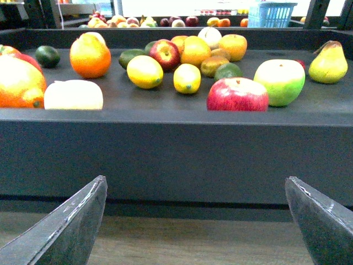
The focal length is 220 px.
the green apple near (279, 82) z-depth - 0.349 m
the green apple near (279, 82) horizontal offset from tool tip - Right: 0.156 m
